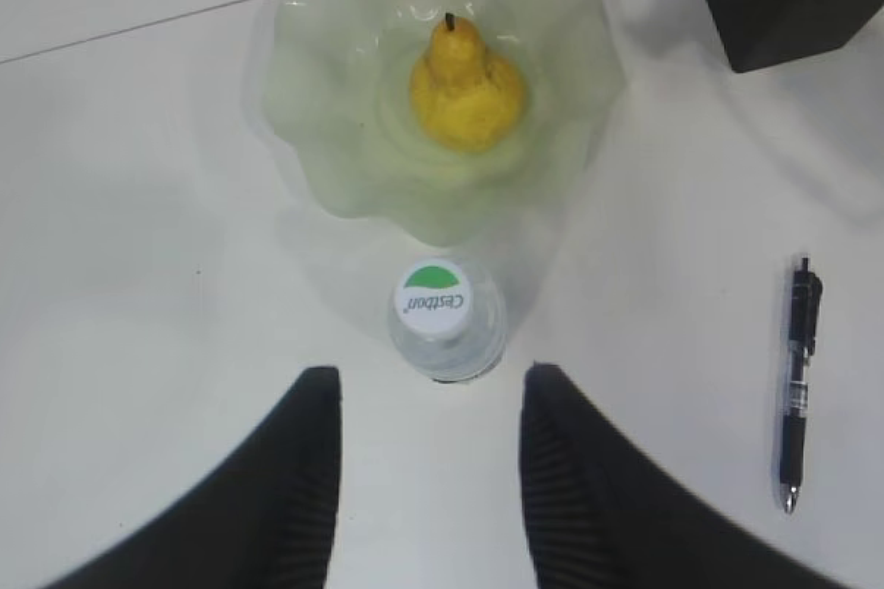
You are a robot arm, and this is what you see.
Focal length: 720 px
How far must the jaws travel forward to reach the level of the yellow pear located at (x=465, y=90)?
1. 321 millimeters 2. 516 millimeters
1. 321 millimeters
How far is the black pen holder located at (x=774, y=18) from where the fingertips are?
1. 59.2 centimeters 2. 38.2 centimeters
2. 38.2 centimeters
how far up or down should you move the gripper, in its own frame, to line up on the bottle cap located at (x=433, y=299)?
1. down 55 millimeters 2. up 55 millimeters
1. down 55 millimeters
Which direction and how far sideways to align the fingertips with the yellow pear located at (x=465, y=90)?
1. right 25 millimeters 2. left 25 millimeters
1. right 25 millimeters
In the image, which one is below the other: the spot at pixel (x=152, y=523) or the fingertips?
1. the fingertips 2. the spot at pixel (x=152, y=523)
2. the spot at pixel (x=152, y=523)
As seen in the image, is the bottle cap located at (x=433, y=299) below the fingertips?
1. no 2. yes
1. no
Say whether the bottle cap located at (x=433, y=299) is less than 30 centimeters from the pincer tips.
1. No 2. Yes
2. Yes
